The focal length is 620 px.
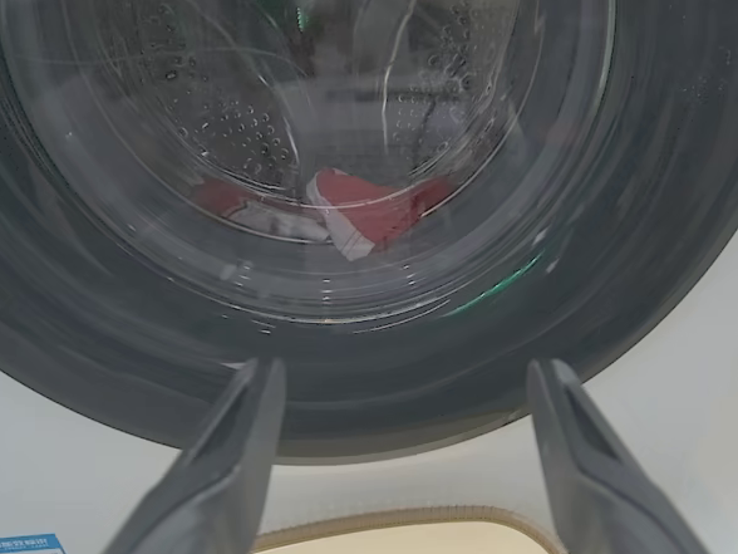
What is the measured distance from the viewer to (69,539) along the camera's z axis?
0.437 m

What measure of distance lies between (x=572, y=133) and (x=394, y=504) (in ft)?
0.958

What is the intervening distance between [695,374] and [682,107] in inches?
8.46

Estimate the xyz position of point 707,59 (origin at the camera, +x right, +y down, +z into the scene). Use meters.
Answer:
(0.157, -0.100, 0.266)

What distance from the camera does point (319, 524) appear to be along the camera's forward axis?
425mm

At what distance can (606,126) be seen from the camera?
0.299 meters

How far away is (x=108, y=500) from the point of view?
418mm

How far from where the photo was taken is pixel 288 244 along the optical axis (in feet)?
1.341

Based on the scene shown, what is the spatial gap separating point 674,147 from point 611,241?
0.185 ft

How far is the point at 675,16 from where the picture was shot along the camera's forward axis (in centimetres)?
26.3

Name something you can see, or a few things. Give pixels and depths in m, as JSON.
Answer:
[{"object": "red clothes", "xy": [367, 204], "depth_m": 0.399}]

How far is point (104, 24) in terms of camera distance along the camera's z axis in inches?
12.12

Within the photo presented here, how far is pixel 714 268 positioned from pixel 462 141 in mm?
176

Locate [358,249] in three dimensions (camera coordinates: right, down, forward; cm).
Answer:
(-0.6, -1.7, 40.7)

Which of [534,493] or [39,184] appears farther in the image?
[534,493]

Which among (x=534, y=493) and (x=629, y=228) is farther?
(x=534, y=493)

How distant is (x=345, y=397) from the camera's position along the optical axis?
1.132 feet
